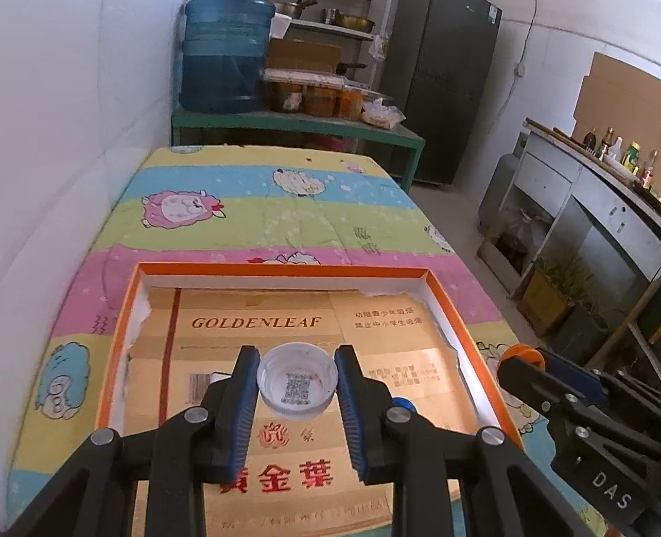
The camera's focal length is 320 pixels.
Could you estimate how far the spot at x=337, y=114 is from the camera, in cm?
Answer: 96.1
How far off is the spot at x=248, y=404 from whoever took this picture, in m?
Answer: 0.090
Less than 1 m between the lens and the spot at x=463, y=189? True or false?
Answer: false
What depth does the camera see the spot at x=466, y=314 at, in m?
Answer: 0.349
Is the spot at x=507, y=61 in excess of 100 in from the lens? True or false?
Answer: false
